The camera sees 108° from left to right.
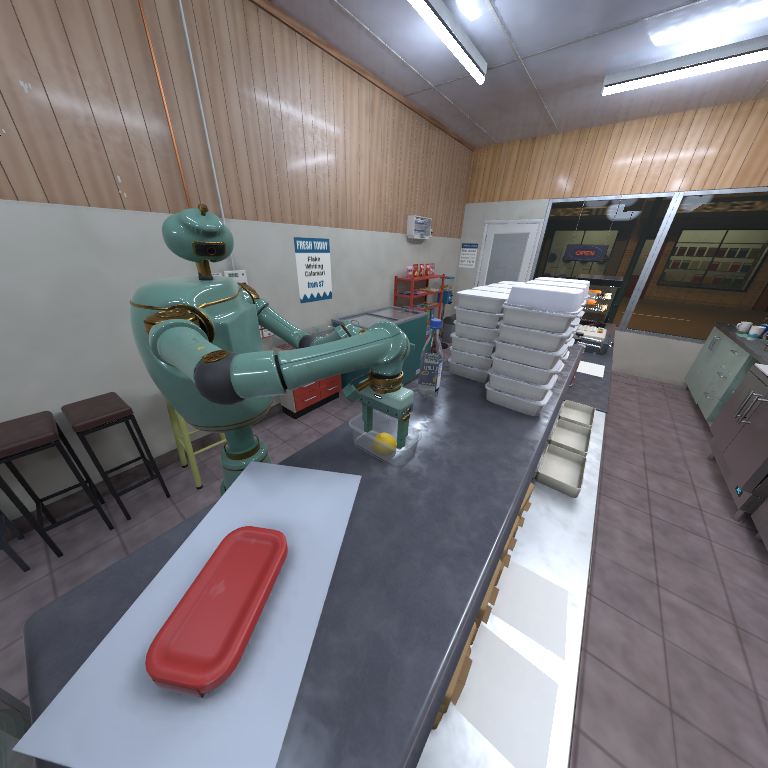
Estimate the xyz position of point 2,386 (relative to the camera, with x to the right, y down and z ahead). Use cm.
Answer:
(-200.6, 1.3, 144.8)

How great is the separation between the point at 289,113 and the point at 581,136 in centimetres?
379.8

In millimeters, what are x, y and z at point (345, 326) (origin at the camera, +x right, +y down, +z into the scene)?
(-125, -186, 892)

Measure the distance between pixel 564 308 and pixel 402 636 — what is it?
70.1cm

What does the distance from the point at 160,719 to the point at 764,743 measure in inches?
82.13

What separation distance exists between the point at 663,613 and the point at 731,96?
15.468 ft

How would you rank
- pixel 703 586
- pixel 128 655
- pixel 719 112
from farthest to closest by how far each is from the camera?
pixel 719 112
pixel 703 586
pixel 128 655

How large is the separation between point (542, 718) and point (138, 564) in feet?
2.344

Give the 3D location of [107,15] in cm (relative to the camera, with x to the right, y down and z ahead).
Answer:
(-137.3, -183.0, 136.7)

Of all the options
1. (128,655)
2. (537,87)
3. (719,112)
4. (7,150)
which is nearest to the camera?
(128,655)

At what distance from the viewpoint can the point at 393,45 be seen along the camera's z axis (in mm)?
2193

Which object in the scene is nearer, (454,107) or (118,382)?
(118,382)

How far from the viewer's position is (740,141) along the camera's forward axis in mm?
2905

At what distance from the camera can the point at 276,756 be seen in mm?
250

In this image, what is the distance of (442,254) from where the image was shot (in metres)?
4.591

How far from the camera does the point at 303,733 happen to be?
26.4cm

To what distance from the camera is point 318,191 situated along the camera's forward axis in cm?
252.6

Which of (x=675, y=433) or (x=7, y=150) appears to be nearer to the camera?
(x=7, y=150)

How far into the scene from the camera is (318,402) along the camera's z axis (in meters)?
3.026

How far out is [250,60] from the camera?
1.859 m

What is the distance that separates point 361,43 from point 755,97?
3.909 m

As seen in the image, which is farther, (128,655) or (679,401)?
(679,401)

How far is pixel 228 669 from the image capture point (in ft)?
0.933
